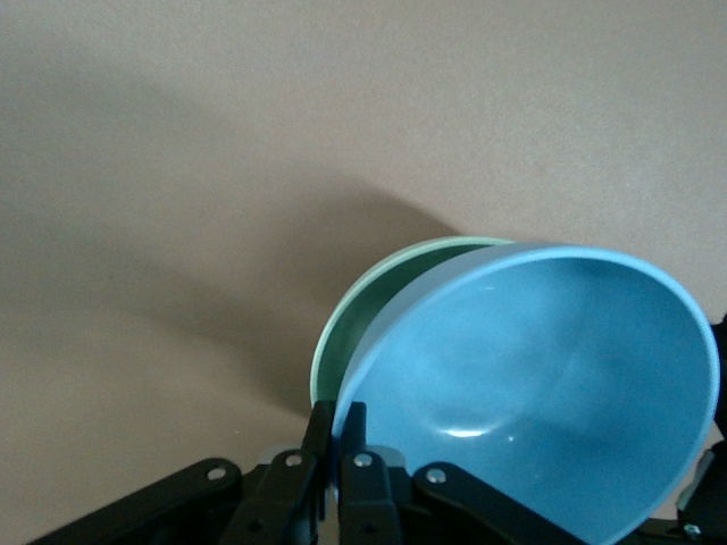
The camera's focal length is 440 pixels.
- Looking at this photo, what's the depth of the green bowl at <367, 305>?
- The green bowl at <367, 305> sits 0.18 meters from the camera.
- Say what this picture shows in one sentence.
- The picture shows a blue bowl and a green bowl close together against a beige surface, with black gripper parts at the edge of the view.
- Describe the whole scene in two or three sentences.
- A light blue bowl overlaps a pale green bowl in front of a plain beige surface. Black gripper parts with silver screws are visible along the bottom and right edges. A soft shadow falls across the surface to the left of the bowls.
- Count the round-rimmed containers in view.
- There are two.
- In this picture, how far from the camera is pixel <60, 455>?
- In this image, the depth of pixel <60, 455> is roughly 0.25 meters.
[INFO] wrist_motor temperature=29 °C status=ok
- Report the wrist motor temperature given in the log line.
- The wrist motor temperature is 29 °C.
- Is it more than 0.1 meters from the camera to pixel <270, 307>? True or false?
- True.
